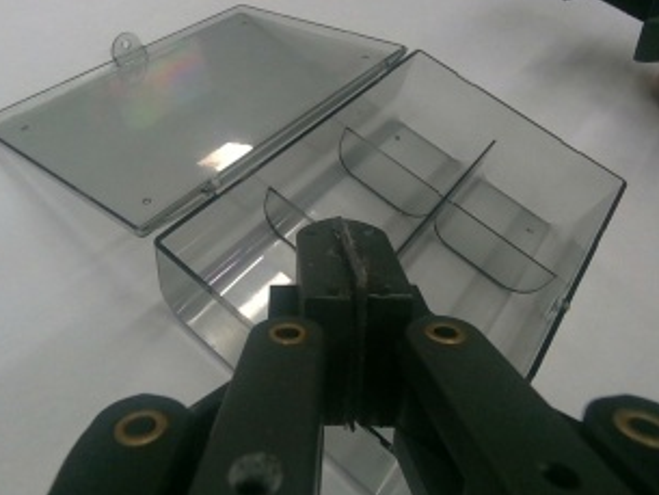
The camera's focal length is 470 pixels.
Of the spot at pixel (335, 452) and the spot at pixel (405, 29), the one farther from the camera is the spot at pixel (405, 29).
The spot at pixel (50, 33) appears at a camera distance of 25.4 cm.
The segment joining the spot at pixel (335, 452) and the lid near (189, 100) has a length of 19.4 cm.
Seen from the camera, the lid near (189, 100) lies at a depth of 25.3 cm.
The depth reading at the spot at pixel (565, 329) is 23.3 cm.
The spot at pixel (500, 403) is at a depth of 6.0 cm.
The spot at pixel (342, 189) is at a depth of 24.4 cm.
